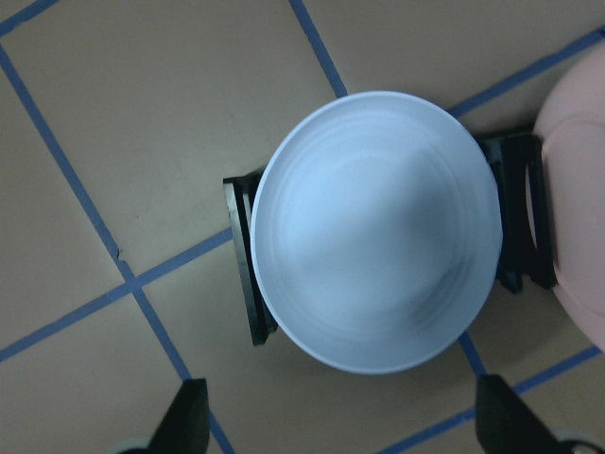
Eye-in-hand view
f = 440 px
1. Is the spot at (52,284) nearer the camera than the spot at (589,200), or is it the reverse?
The spot at (589,200)
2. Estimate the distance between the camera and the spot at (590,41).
0.345 meters
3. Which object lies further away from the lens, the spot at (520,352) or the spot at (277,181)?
The spot at (520,352)
